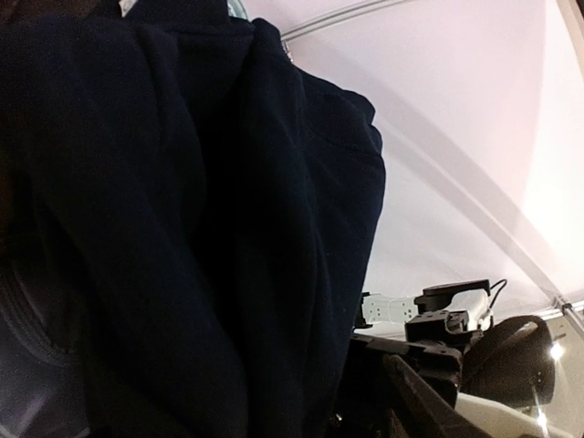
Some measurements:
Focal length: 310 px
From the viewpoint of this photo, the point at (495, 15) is 63.5 cm away.
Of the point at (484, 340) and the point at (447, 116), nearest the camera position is the point at (484, 340).
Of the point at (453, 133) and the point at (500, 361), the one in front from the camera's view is the point at (500, 361).
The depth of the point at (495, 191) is 76.5 cm.
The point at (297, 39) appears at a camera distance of 86.2 cm.
